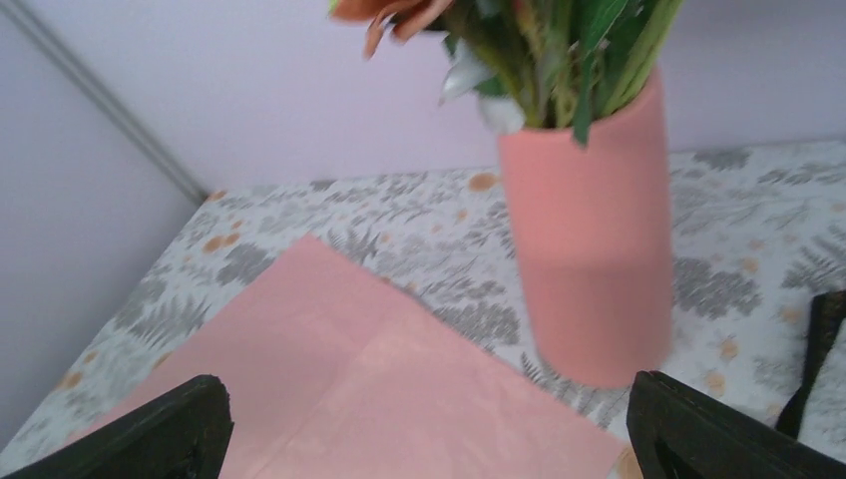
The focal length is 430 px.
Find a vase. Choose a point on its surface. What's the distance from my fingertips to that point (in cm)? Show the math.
Where the fingertips would meet: pixel (433, 395), depth ≈ 9.5 cm
Vase: pixel (586, 194), depth ≈ 23.1 cm
Forward = object depth − fingertip depth = 23.1 − 9.5 = 13.6 cm
Right of the fingertips ≈ 8.5 cm
Down from the fingertips ≈ -6.0 cm
Straight-line distance = √(forward² + right² + down²) = √(13.6² + 8.5² + (-6.0)²) = 17.1 cm
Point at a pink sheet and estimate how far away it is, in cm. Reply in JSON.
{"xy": [371, 398], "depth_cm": 45.9}
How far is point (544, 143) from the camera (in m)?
0.217
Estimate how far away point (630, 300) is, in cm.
29.1
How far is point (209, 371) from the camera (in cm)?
56.7
